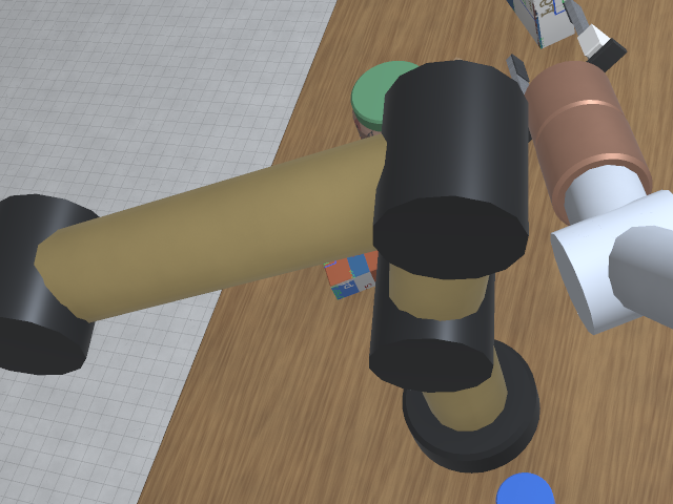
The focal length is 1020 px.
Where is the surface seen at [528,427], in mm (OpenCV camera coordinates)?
(148, 136, 782)

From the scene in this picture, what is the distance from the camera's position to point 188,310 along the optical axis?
6.428 feet

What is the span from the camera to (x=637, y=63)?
976 mm

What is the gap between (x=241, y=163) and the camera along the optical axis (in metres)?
2.124

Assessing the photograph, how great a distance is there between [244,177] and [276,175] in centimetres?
2.5

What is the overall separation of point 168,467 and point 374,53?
1.574ft

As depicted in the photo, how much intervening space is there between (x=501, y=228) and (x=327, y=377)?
398 millimetres

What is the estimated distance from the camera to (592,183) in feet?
2.310

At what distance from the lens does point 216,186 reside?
0.595 m

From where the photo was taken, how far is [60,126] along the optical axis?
7.641 ft

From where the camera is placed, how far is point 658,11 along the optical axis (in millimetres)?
1004

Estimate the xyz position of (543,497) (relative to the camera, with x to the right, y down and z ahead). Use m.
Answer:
(0.150, 0.178, 0.733)

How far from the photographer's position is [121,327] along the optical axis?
1.981 meters

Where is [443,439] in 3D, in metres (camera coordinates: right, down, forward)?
(0.083, 0.146, 0.788)

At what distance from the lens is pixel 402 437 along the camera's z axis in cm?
83.6

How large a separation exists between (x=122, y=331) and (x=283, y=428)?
1.164 metres
